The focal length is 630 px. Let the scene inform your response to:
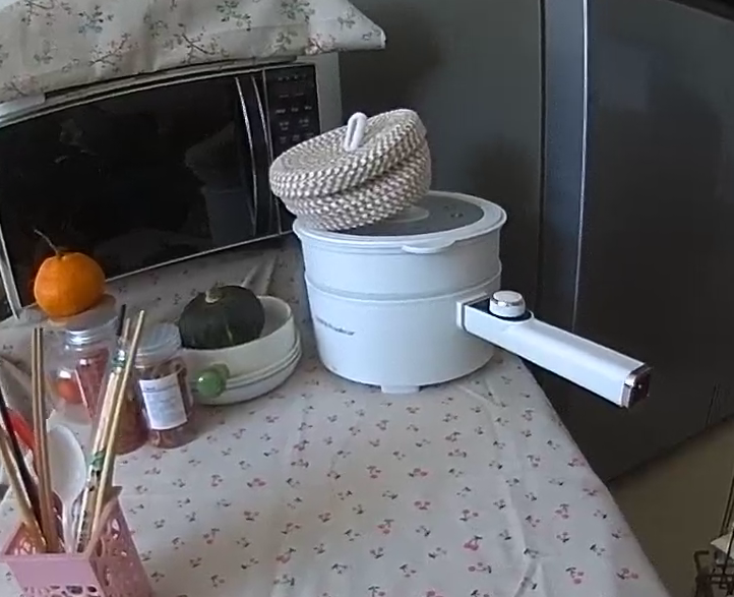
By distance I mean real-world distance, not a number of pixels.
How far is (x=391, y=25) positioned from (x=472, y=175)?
0.306 metres

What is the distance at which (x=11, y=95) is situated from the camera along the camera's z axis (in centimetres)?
61.9

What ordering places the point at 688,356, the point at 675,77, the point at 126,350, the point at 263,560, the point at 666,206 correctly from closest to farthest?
1. the point at 126,350
2. the point at 263,560
3. the point at 675,77
4. the point at 666,206
5. the point at 688,356

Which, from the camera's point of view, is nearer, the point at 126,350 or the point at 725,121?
the point at 126,350

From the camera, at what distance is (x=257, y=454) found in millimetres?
602

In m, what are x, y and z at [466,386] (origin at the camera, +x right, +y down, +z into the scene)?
(0.111, 0.098, 0.693)

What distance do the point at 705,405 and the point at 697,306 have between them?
22.9 cm

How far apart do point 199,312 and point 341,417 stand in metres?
0.202

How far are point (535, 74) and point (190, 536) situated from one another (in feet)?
2.095

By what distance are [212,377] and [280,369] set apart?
95 mm

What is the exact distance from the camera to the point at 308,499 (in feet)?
1.738

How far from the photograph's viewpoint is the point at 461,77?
2.776ft

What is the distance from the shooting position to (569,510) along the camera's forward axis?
0.486 meters

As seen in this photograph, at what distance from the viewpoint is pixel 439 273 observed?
0.628 meters

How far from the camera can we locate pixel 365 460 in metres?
0.579

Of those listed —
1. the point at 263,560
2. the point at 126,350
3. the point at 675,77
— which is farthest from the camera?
the point at 675,77

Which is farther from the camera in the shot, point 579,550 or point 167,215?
point 167,215

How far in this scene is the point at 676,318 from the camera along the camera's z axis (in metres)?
0.867

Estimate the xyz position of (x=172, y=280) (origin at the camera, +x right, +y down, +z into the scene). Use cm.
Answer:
(-27.0, -3.4, 85.3)

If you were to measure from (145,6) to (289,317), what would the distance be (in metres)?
0.435

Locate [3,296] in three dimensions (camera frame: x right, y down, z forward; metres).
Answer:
(-0.544, -0.035, 0.839)

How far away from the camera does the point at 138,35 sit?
69.1 centimetres

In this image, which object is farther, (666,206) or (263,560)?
(666,206)
